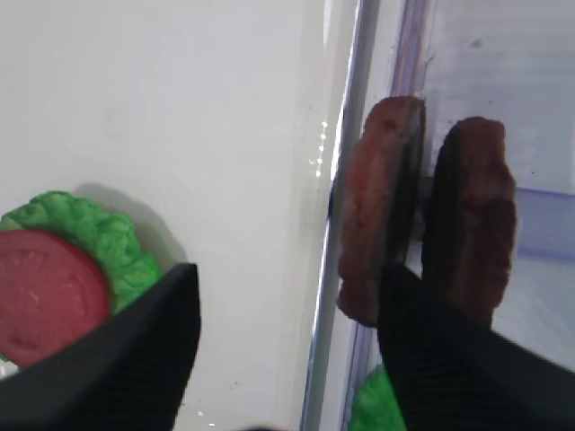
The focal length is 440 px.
**Am I, at my fingertips, closer than 30 cm to the lettuce at x=104, y=233? (yes/no)**
Yes

